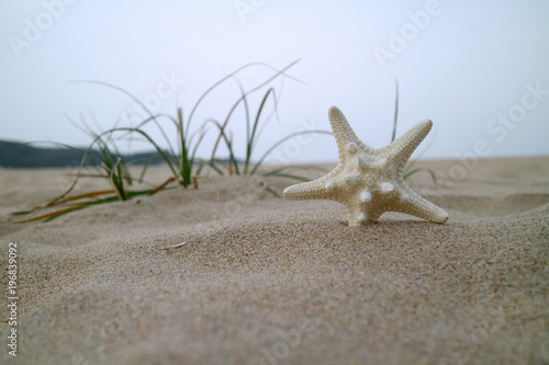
Q: How far does the starfish @ x=369, y=177 lie from the point of view of this shot? Tell me briefly.
A: Close to 18.9 centimeters.
Q: How far does point x=333, y=303 lie from the point of view of this shot? Tell me briefly.
A: Close to 13.8 centimeters.
Q: How far does the green grass blade @ x=286, y=139 lie from the point of view of this shot? Tell me briefly.
A: Close to 37.0 centimeters.
Q: How far does point x=448, y=277 lie from the point of view of this shot? Tell me briefly.
A: Close to 15.2 centimeters.
Q: How far does point x=472, y=278 lie from the point of view of this shot? Tell me briefly.
A: Close to 15.0 centimeters.
